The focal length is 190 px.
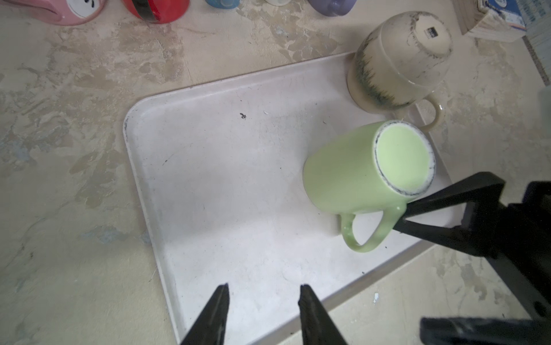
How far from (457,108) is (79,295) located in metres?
0.552

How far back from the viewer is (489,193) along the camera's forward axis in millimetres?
141

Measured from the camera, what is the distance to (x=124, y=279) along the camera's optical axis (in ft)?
0.608

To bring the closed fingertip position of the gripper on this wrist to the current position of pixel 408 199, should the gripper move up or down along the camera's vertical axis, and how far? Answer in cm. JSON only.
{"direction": "up", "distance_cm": 2.8}

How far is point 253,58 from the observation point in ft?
0.860

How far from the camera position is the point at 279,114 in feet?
0.819

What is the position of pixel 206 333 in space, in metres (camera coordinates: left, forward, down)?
(0.019, 0.062, 0.051)

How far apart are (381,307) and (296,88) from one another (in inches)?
10.83

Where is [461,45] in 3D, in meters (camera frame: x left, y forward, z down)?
(-0.368, 0.357, -0.209)

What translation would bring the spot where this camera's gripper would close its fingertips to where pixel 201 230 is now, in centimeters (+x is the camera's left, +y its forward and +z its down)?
(6.6, 11.0, 1.2)

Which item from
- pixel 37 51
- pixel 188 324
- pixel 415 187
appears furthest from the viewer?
pixel 37 51

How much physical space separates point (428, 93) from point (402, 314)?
247mm

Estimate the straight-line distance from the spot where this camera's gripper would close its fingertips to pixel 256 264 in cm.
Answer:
12.4

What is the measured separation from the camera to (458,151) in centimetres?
30.3

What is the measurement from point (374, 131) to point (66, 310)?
0.996 feet

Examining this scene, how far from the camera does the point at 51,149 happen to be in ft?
0.639

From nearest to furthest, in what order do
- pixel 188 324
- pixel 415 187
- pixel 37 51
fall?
pixel 415 187
pixel 188 324
pixel 37 51

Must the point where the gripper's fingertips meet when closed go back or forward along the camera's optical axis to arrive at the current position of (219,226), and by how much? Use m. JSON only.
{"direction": "forward", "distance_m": 0.114}

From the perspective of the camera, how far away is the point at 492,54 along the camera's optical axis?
0.371 metres

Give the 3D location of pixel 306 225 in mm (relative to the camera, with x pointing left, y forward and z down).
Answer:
(-49, 228, 65)

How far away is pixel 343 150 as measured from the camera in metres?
0.172

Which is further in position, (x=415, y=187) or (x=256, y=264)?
(x=256, y=264)

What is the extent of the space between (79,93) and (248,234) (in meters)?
0.233

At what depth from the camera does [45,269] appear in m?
0.175

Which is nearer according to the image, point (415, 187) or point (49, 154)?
point (415, 187)

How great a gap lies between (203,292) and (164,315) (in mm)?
40

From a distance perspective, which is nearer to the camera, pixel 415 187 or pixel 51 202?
pixel 415 187
